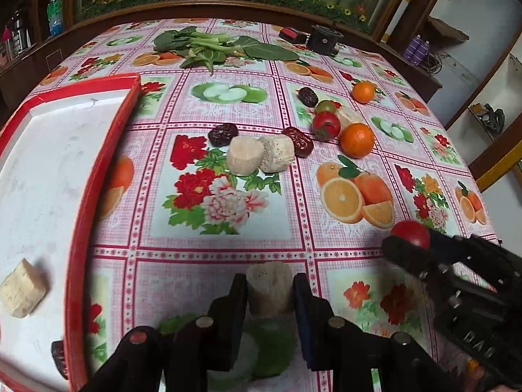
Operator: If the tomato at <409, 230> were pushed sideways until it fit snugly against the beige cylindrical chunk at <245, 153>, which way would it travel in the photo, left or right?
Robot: left
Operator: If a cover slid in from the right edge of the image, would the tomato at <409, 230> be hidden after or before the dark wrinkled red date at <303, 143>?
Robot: before
